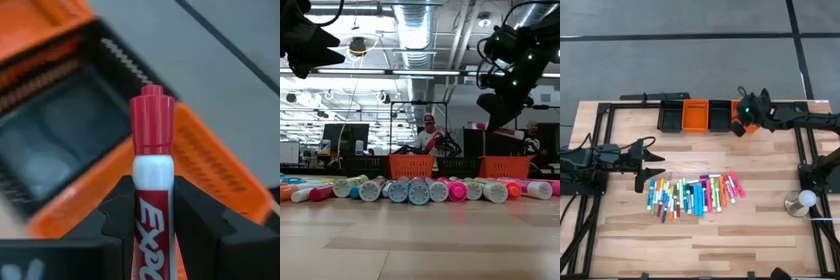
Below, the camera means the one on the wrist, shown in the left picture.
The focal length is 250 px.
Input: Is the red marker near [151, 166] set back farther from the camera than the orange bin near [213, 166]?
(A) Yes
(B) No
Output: B
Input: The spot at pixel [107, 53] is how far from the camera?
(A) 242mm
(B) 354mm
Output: A
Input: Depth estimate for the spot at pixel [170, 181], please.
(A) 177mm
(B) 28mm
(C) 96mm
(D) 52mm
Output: C
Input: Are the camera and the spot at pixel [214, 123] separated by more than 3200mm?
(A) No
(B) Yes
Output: A
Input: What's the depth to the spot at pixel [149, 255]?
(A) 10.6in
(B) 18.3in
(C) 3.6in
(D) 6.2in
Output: C
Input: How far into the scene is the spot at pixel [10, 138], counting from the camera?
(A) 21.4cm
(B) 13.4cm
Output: A
